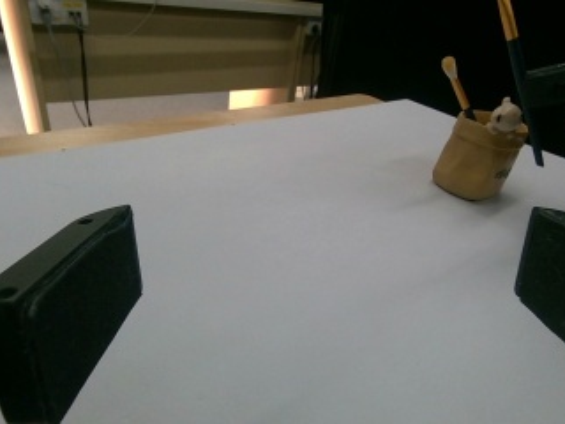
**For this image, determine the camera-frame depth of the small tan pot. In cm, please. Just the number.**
38.2

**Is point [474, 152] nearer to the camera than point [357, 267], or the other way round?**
point [357, 267]

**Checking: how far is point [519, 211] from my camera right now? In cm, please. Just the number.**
39.9

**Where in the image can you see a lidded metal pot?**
Can't see any lidded metal pot.

